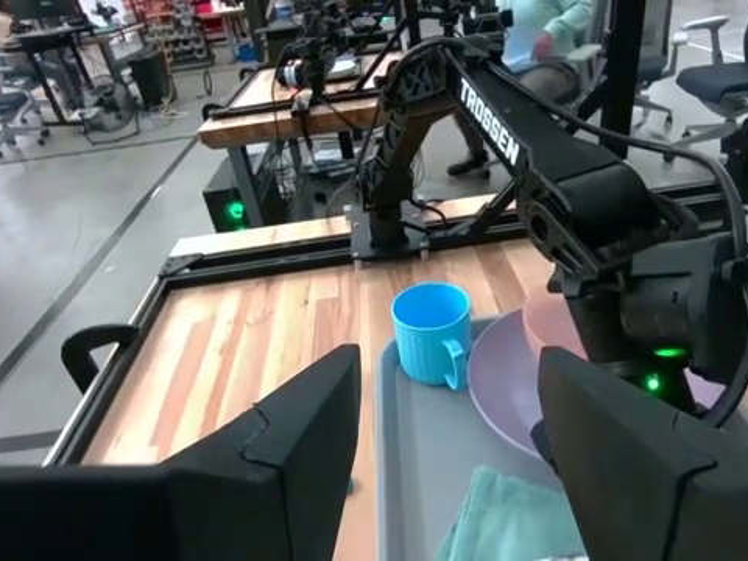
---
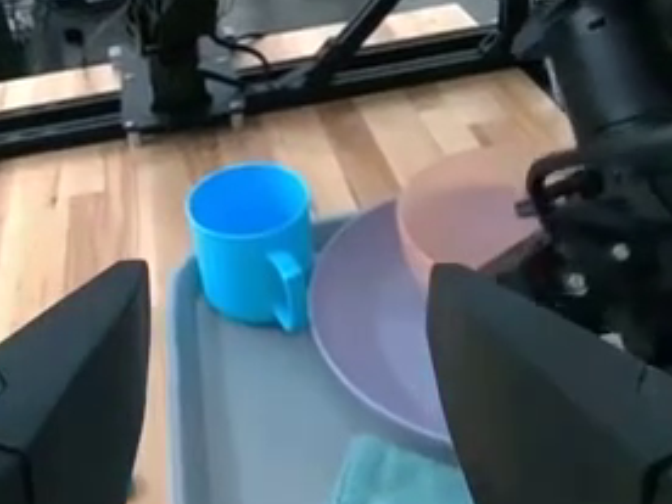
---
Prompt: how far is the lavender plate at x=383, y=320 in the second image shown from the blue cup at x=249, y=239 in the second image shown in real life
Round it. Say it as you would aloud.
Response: twelve centimetres

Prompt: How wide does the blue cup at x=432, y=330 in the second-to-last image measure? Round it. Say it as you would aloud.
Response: eight centimetres

